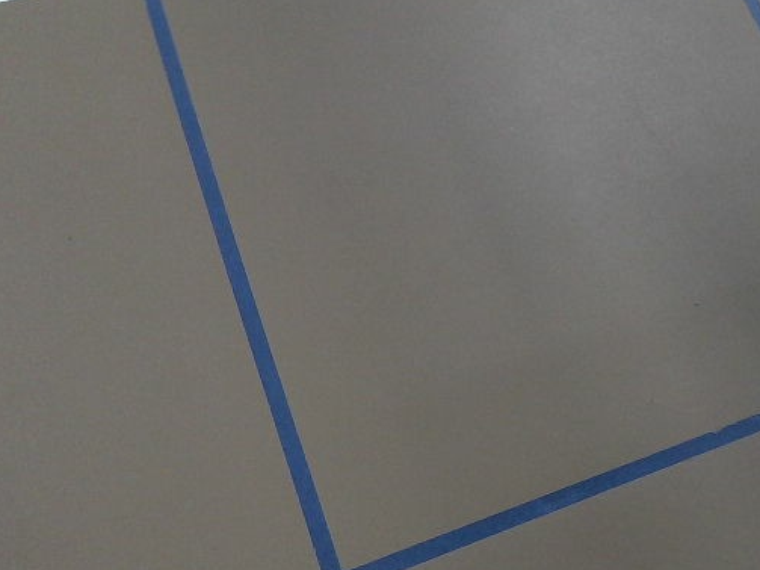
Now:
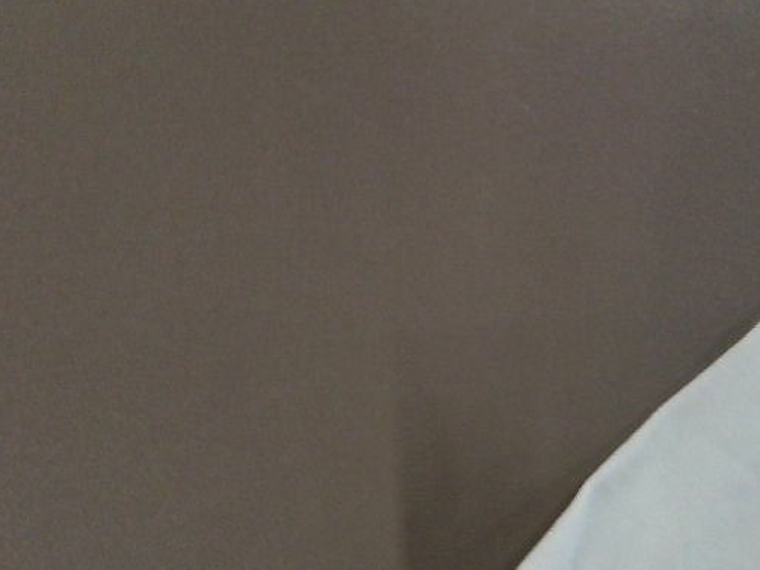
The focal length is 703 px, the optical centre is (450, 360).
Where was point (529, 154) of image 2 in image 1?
[699, 528]
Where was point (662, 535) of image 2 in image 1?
out of view
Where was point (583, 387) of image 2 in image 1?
out of view
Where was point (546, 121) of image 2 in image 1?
[700, 513]
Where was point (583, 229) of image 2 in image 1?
[730, 549]
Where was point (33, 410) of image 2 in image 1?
out of view
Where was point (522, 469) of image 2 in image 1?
out of view
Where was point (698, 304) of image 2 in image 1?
out of view
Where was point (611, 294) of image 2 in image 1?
out of view
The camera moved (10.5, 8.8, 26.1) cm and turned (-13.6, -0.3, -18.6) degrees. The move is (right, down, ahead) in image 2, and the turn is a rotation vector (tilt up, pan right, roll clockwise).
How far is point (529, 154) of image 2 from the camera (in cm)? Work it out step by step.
Same point in image 1: (699, 528)
Lens distortion: small
Corrected for the turn = (699, 528) rotated by (13.6, 0.3, 18.6) degrees = (655, 429)
Disparity in y = 429 − 154 = 275 px
Pixels from centre = 429 − 360 = 69 px
Depth = (focal length × move down − pixels from centre × move ahead) / disparity = (703 × 8.8 − 69 × 26.1) / 275 = (6186.4 − 1800.9) / 275 = 4385.5 / 275 = 15.9 cm
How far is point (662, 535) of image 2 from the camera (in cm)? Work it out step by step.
Same point in image 1: out of view, so can't triangulate
Depth by eye ≈ 16.3 cm
